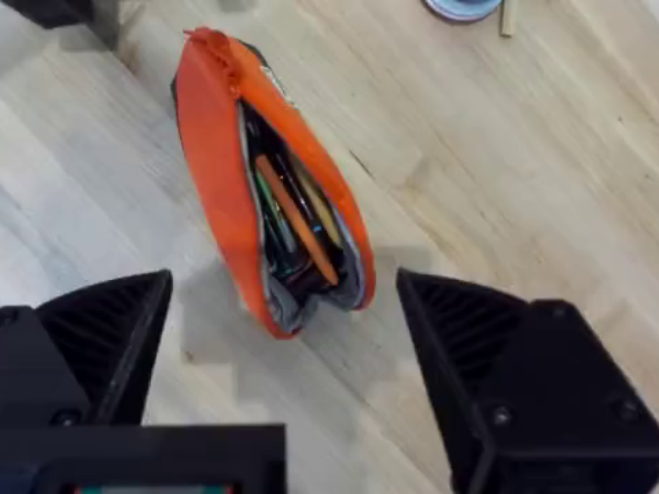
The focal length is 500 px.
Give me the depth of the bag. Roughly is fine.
13 inches
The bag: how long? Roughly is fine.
8 inches
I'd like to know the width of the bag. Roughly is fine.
4 inches
